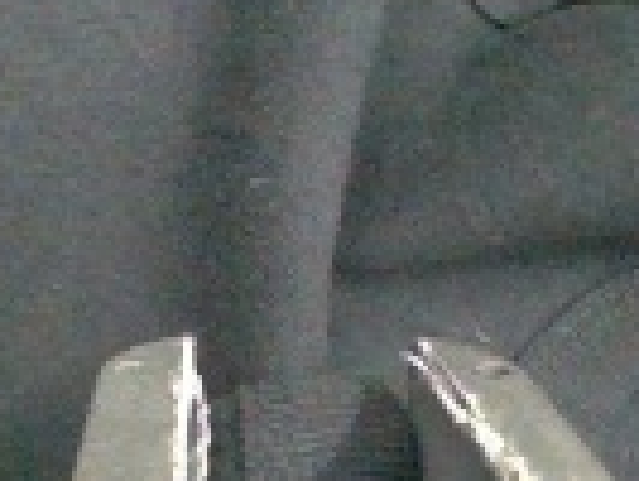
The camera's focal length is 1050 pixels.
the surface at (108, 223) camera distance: 0.13 meters
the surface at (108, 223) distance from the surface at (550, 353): 0.06 meters
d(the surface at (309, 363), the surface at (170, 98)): 0.04 meters
